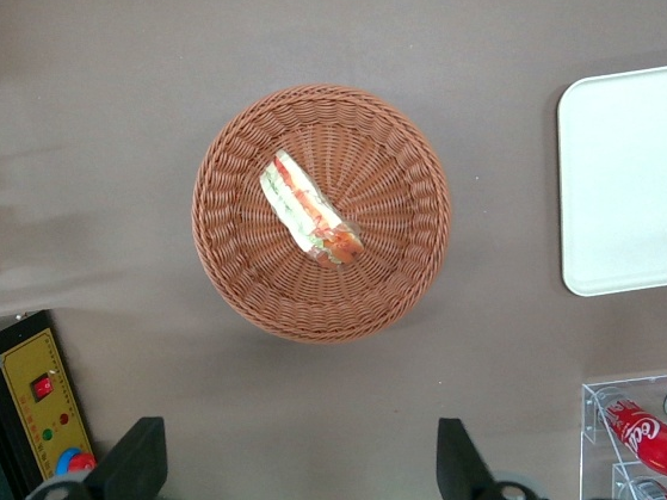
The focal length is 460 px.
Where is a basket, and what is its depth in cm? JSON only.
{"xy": [362, 150], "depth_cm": 54.8}
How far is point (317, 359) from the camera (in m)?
0.623
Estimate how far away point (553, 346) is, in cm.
61.9
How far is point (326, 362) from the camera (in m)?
0.624
